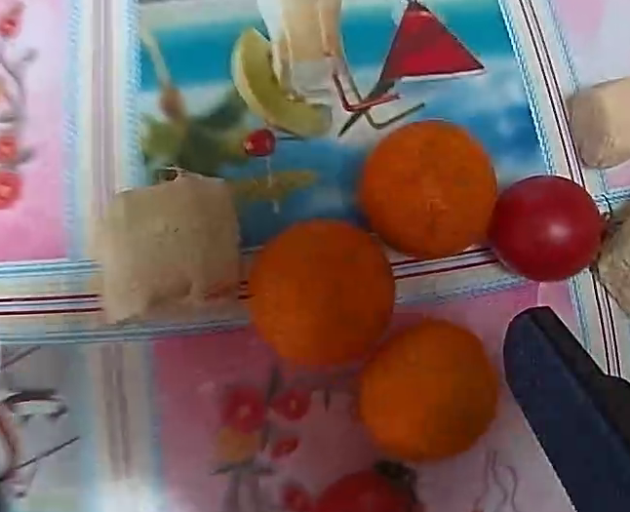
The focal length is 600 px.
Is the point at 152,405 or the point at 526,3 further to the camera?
the point at 526,3

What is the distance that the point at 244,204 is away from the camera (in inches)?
6.42

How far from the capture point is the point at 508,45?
0.180m

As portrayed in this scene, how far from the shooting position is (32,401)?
5.88 inches

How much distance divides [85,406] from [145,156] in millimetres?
72

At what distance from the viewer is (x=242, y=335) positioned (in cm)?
15.9

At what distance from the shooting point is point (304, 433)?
0.157 m

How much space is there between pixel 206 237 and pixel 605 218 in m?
0.123

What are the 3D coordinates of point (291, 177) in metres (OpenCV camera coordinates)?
(-0.007, -0.022, 0.165)

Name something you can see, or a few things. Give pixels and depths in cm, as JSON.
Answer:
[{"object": "pale beige cut corn-cob-like chunk", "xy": [166, 246], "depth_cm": 15.9}, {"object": "red round tomato", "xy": [546, 226], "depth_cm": 15.7}]

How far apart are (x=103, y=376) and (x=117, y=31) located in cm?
10.1

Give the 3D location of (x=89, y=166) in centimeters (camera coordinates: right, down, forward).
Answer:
(-6.3, -2.4, 15.9)

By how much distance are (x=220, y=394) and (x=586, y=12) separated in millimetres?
174

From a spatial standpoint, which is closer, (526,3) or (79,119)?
(79,119)

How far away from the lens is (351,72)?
0.172 meters

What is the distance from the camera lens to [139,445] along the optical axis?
0.498ft

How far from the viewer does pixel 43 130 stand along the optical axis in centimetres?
15.8
